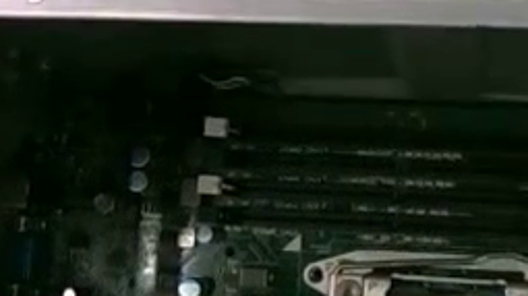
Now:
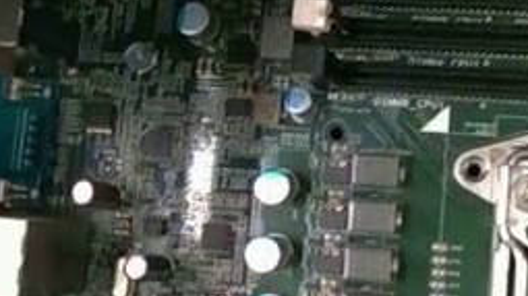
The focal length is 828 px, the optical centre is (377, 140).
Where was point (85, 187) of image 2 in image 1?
[71, 292]
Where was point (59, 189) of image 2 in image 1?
[53, 289]
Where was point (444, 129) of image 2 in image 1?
[297, 249]
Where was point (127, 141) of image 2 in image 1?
[97, 258]
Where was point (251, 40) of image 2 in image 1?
[175, 192]
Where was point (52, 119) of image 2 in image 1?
[48, 244]
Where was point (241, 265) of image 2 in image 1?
out of view
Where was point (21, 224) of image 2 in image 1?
out of view
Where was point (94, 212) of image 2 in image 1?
out of view
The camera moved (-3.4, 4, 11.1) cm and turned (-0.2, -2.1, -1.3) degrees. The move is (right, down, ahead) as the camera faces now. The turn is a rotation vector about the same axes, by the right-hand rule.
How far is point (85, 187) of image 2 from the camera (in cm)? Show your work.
Match in image 1: (71, 292)
Lens distortion: small
Without the rotation = (71, 292) rotated by (0.2, 2.1, 1.3) degrees = (102, 281)
Disparity in y = 281 - 187 = 94 px
Pixels from centre = 281 - 140 = 141 px
Depth = (focal length * move down - pixels from centre * move ahead) / disparity = (828 * 4 - 141 * 11.1) / 94 = (3312 - 1565.1) / 94 = 1746.9 / 94 = 18.6 cm
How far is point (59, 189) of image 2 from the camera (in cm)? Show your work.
Match in image 1: (53, 289)
Lens distortion: small
Without the rotation = (53, 289) rotated by (0.2, 2.1, 1.3) degrees = (84, 277)
Disparity in y = 277 - 189 = 88 px
Pixels from centre = 277 - 140 = 137 px
Depth = (focal length * move down - pixels from centre * move ahead) / disparity = (828 * 4 - 137 * 11.1) / 88 = (3312 - 1520.7) / 88 = 1791.3 / 88 = 20.4 cm
